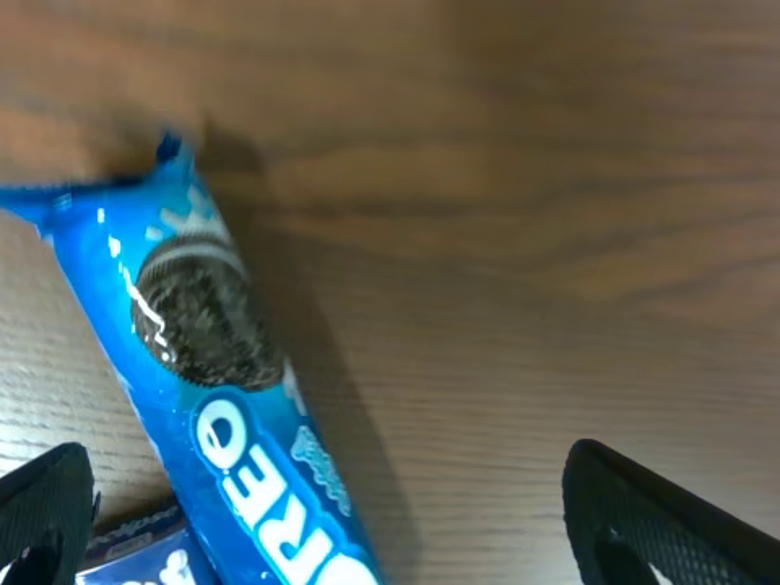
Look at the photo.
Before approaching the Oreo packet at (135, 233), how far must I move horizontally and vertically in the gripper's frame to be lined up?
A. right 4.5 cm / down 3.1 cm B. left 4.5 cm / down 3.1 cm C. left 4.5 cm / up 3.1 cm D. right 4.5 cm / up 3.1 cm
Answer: C
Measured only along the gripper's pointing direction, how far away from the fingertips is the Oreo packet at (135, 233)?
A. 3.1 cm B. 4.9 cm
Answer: B
